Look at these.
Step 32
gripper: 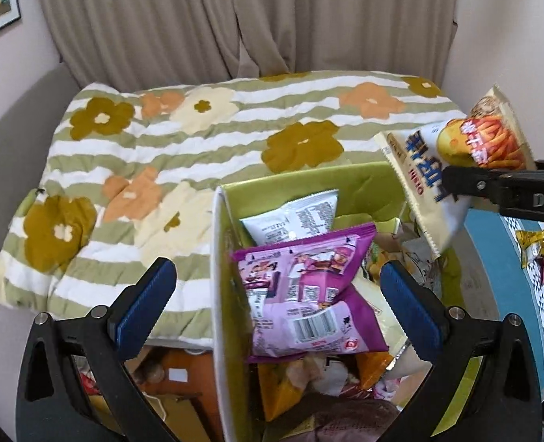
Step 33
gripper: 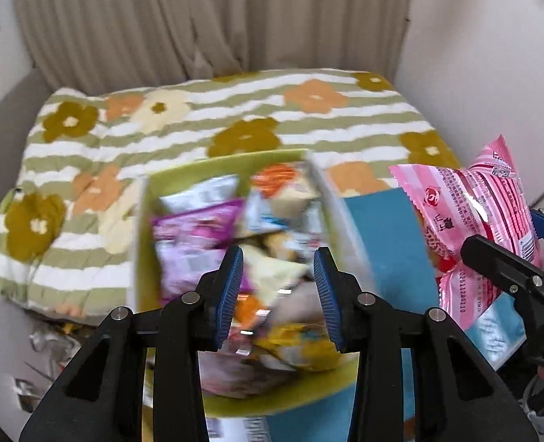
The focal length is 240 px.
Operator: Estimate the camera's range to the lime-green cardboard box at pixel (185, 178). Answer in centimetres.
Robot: It's roughly 34.9 centimeters from the lens.
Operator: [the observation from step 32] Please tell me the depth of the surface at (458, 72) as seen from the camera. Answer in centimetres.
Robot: 87.8 centimeters.
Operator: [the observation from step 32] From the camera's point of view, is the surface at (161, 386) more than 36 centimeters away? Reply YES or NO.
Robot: YES
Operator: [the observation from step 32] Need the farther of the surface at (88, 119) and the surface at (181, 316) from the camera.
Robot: Farther: the surface at (88, 119)
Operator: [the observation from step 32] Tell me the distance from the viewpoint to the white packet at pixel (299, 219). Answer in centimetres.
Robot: Depth: 27.0 centimeters.
